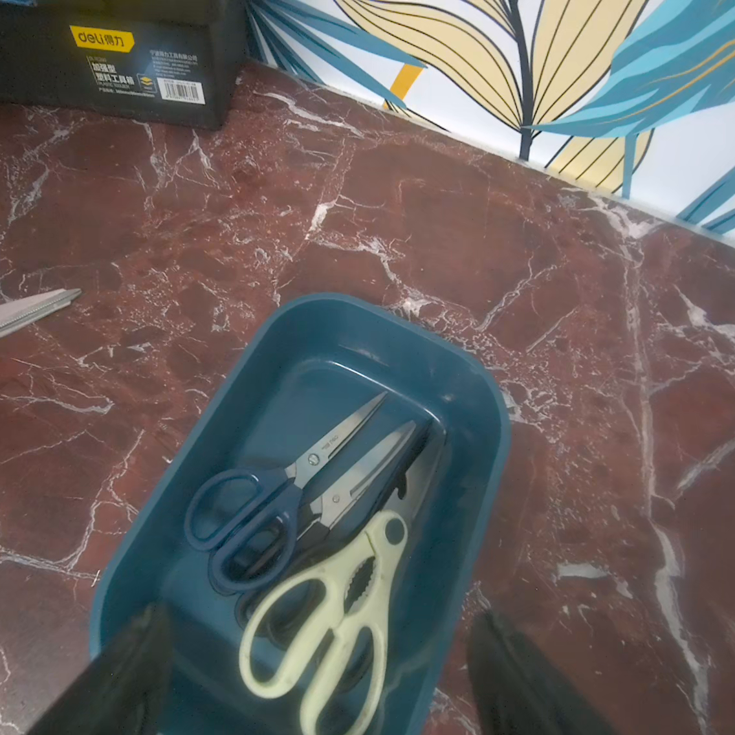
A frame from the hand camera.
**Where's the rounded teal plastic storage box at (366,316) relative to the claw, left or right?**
Right.

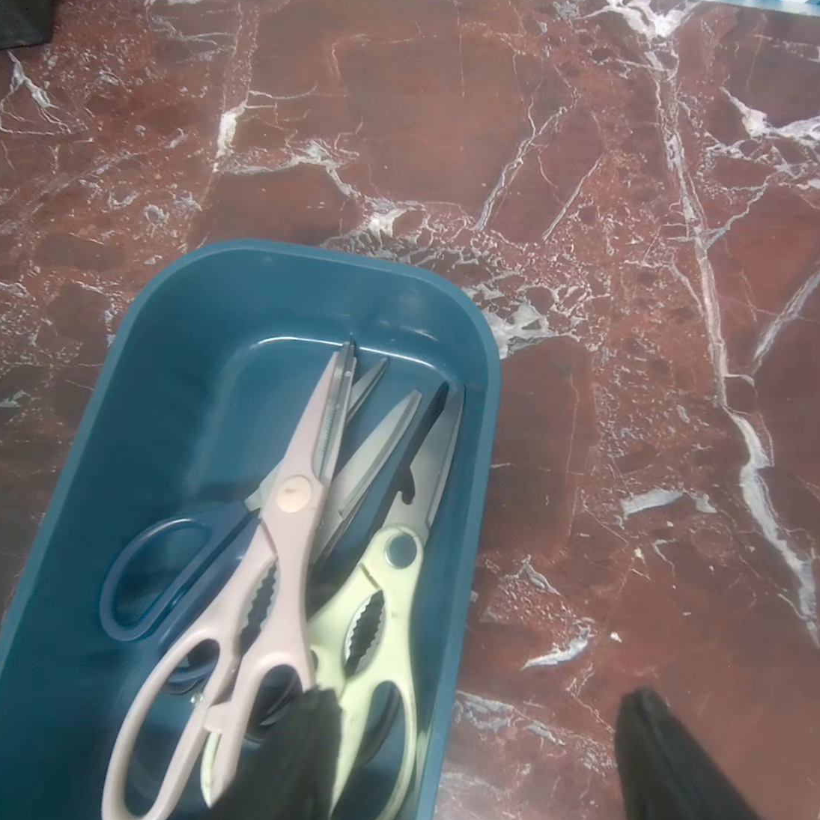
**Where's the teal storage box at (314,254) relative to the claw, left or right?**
Left.

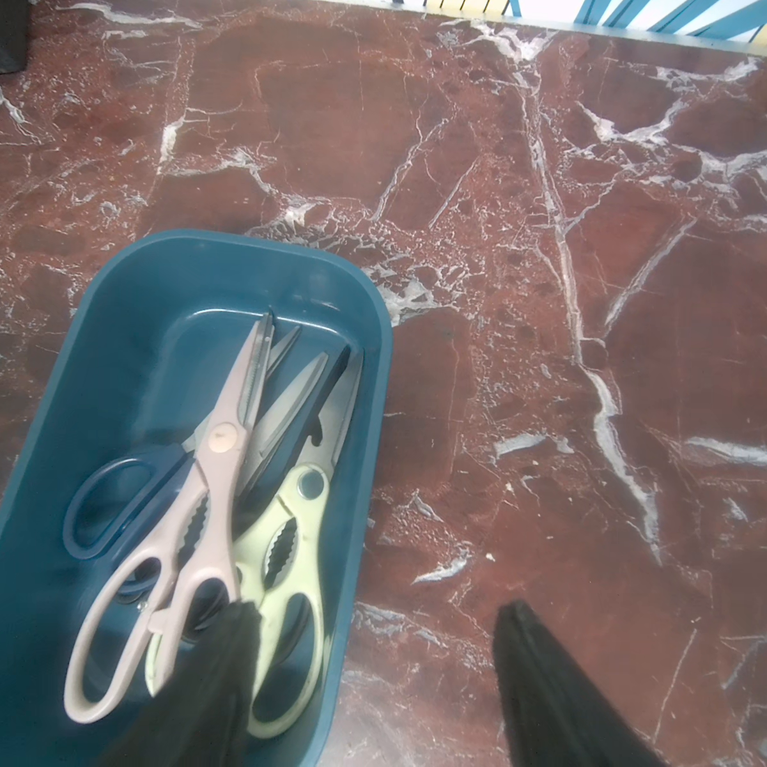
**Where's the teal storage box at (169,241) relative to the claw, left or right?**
Left.

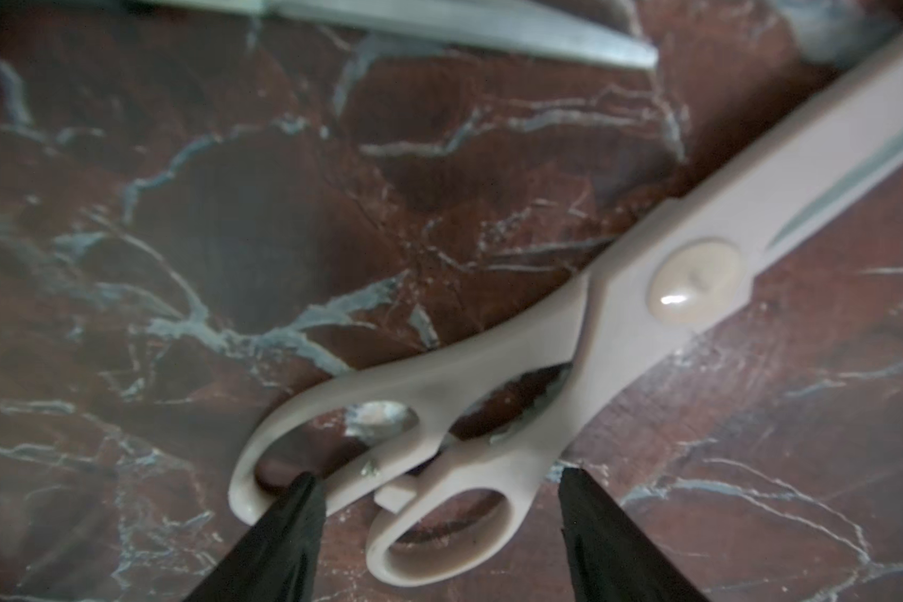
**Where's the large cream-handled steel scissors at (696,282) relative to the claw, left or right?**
Right.

